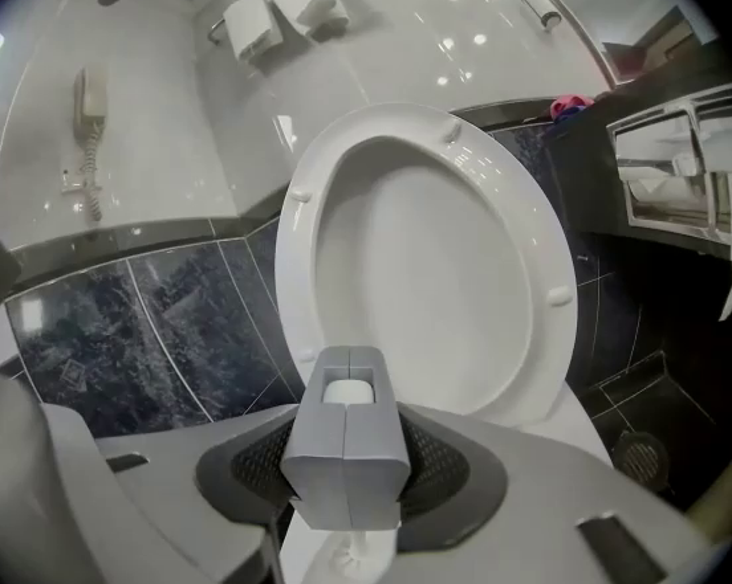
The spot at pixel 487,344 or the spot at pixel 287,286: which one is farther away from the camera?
The spot at pixel 287,286

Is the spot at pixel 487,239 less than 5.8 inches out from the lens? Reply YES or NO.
NO

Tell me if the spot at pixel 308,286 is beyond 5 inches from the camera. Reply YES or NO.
YES

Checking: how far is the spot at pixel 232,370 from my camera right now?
14.9 inches

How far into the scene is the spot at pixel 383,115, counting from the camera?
7.8 inches

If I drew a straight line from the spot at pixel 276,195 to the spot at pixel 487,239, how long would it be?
19.5 inches

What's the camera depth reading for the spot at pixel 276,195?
18.4 inches

